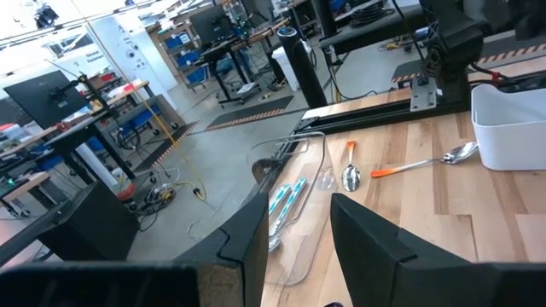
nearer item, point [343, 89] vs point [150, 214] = point [150, 214]
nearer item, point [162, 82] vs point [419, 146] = point [419, 146]
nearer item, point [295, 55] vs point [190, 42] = point [295, 55]
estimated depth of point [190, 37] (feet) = 18.1
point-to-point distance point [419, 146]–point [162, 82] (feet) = 18.5
